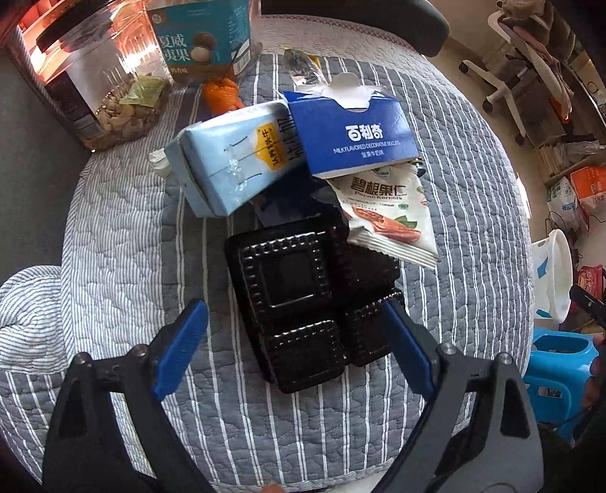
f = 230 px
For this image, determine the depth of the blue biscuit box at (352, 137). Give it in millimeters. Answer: 126 millimeters.
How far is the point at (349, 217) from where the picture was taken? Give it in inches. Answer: Roughly 4.9 inches from the viewpoint.
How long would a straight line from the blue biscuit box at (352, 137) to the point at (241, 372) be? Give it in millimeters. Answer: I get 185 millimeters.
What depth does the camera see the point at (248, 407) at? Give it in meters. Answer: It's about 0.151 meters away.
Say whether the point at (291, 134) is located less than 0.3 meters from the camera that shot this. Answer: Yes
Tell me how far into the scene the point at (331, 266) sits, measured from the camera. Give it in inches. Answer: 5.4 inches, roughly.
